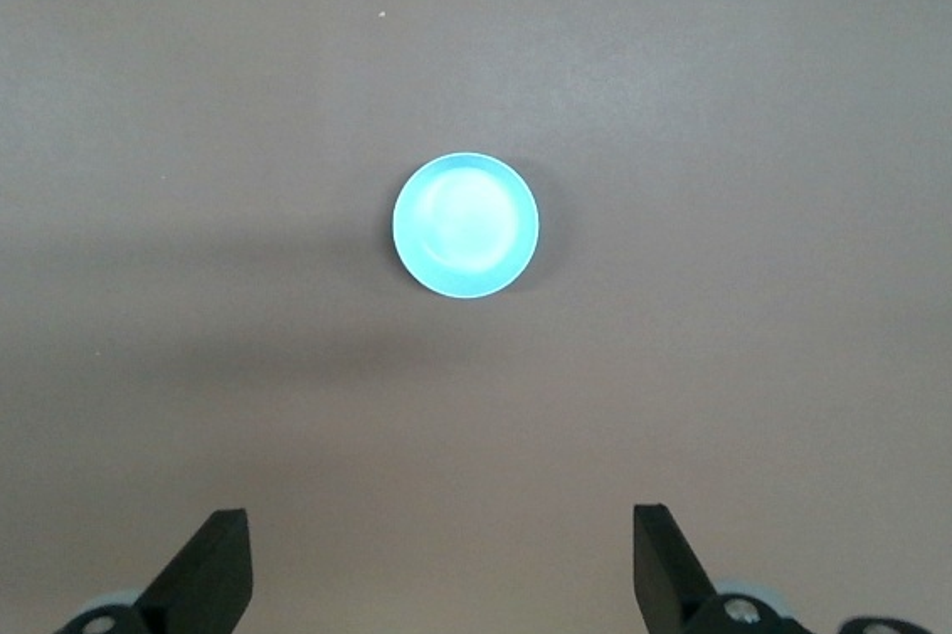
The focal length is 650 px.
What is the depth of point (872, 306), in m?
0.597
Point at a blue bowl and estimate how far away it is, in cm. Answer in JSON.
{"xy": [465, 219], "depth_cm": 57.1}
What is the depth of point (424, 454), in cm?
61.6
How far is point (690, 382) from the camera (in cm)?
60.7
